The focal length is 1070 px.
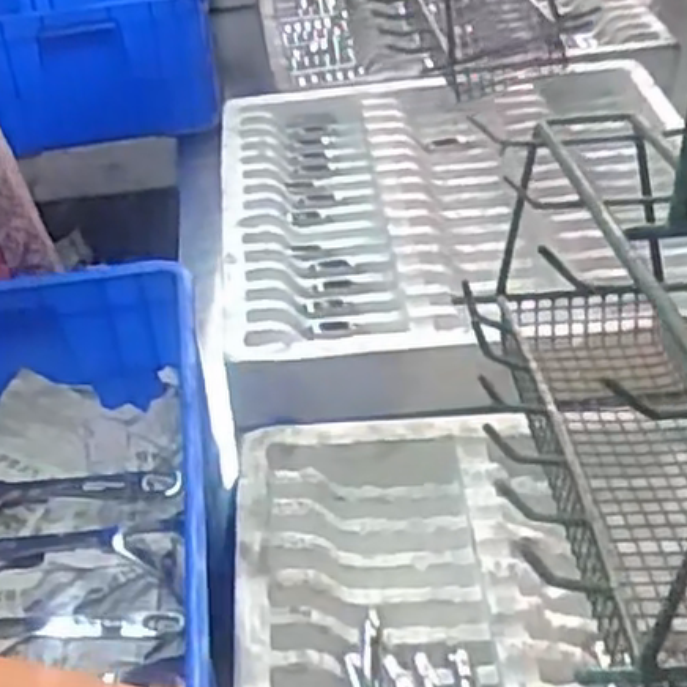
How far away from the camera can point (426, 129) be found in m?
1.339

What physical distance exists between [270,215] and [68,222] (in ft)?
1.667

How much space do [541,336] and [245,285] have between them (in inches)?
17.33

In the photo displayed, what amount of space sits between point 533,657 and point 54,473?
15.98 inches

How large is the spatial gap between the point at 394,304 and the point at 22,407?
1.229 feet

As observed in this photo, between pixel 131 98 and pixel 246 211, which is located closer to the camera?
pixel 246 211

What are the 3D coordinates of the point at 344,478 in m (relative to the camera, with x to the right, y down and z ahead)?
(0.000, 0.110, 0.880)

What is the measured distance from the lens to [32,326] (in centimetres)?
89.3

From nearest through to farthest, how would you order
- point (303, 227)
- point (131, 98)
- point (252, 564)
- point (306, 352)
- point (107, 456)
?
point (252, 564), point (107, 456), point (306, 352), point (303, 227), point (131, 98)

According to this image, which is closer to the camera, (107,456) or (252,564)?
(252,564)

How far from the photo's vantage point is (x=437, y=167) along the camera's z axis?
1274mm

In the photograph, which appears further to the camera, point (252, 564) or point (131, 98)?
point (131, 98)

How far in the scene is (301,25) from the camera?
164.3 cm

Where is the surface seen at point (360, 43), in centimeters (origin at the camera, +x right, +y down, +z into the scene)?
(2.4, -43.8, 154.6)

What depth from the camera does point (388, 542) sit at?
2.773 ft

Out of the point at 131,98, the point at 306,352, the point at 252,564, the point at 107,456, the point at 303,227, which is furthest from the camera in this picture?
the point at 131,98

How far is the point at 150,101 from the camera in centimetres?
141.6

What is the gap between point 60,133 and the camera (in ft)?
4.686

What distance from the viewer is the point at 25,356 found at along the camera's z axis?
908 mm

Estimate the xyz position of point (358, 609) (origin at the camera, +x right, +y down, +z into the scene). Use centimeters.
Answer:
(1.0, 19.2, 78.5)

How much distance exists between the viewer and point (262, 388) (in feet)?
3.276

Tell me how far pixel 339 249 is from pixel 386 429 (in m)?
0.311

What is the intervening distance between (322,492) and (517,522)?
15.3 cm
